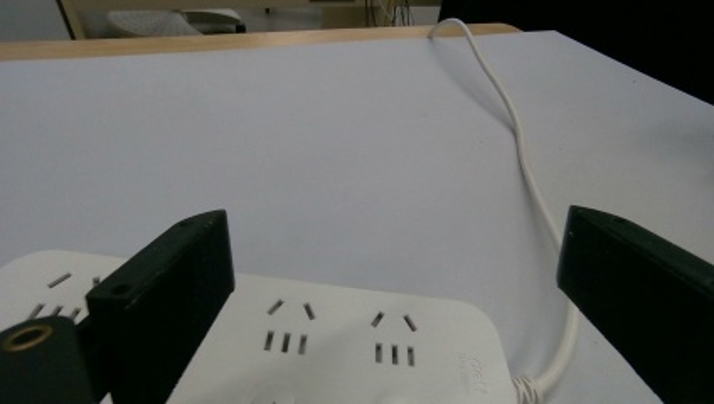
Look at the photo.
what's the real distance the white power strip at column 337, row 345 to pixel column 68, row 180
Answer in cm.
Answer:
20.2 cm
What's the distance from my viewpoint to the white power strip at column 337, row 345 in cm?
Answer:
14.0 cm
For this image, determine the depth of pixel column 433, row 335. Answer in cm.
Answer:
14.9 cm
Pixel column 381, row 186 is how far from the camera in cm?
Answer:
26.3 cm
